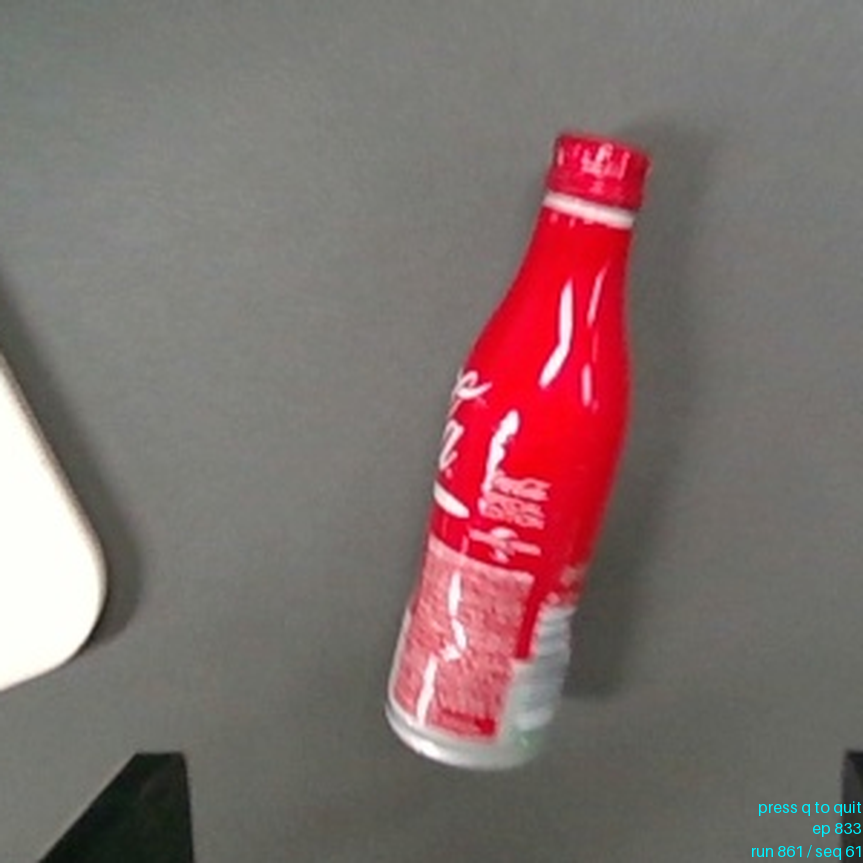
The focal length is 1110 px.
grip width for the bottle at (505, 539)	1.9 inches.
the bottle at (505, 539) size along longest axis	7.1 inches.
